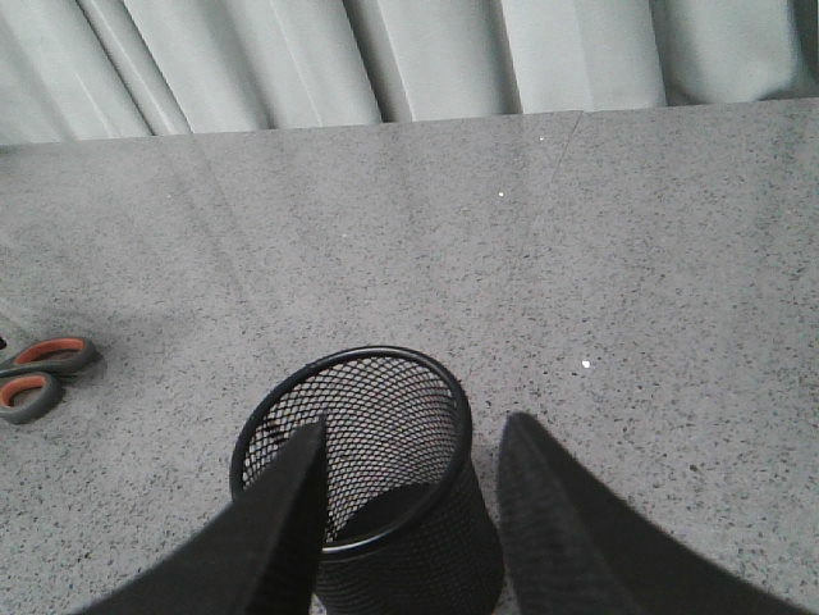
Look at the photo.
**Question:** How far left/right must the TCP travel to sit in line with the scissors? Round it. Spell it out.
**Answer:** eleven inches left

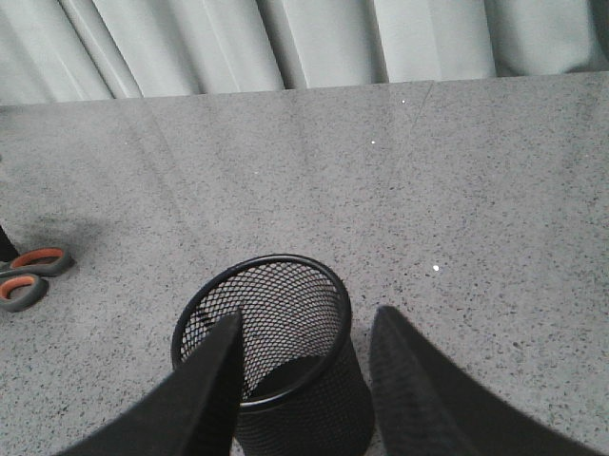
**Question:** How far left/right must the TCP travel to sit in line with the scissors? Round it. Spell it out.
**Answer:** eleven inches left

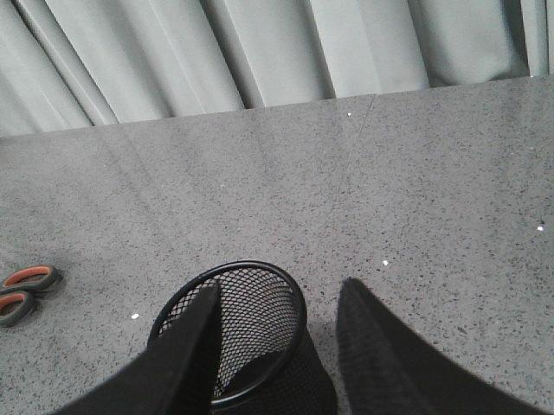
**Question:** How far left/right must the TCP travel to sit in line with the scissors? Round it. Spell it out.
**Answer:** ten inches left

